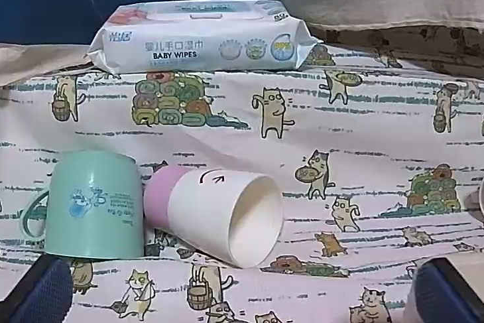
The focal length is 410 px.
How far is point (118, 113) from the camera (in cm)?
37.2
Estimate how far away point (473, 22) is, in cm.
38.1
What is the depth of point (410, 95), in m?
0.41
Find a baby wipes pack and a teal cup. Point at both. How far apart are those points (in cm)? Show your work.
Baby wipes pack: pixel (181, 34), depth ≈ 36.3 cm
Teal cup: pixel (93, 195), depth ≈ 31.5 cm
Difference across the image ≈ 15.7 cm
Depth difference = 36.3 - 31.5 = 4.8 cm
Total distance = √(difference across the image² + depth difference²) = √(15.7² + 4.8²) = 16.4 cm
